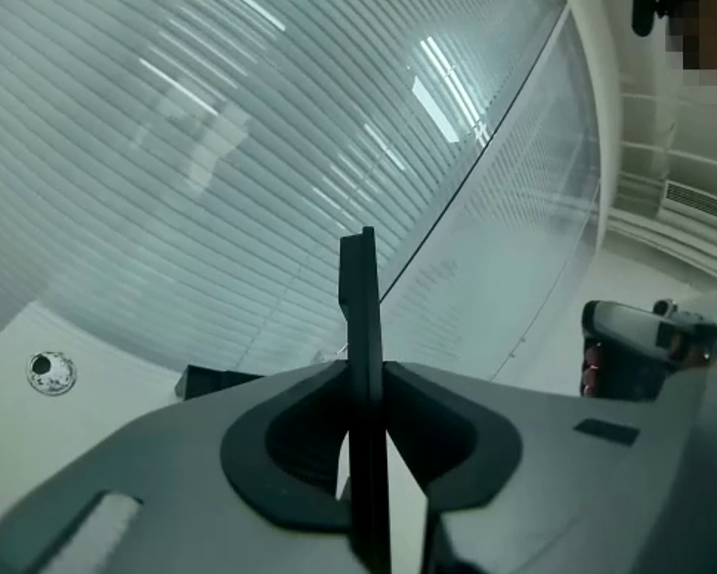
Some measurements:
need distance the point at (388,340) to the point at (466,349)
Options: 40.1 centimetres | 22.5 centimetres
40.1 centimetres

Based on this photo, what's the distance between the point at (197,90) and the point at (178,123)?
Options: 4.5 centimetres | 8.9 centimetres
4.5 centimetres

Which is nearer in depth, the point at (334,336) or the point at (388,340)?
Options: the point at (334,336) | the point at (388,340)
the point at (334,336)

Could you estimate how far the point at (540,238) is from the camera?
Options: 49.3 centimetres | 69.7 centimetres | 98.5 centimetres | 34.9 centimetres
69.7 centimetres

